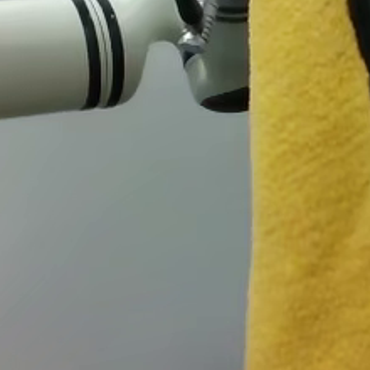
Input: What's the camera's distance to the surface at x=22, y=197 in mm?
Output: I'd say 788 mm.
Input: What's the camera's distance to the surface at x=39, y=19 in mm?
Output: I'd say 490 mm.
Input: What's the camera's distance to the surface at x=100, y=7 in mm?
Output: I'd say 500 mm.
Input: What's the camera's distance to the surface at x=79, y=125 in mm?
Output: I'd say 761 mm.
Input: What's the camera's distance to the surface at x=83, y=152 in mm?
Output: I'd say 768 mm.
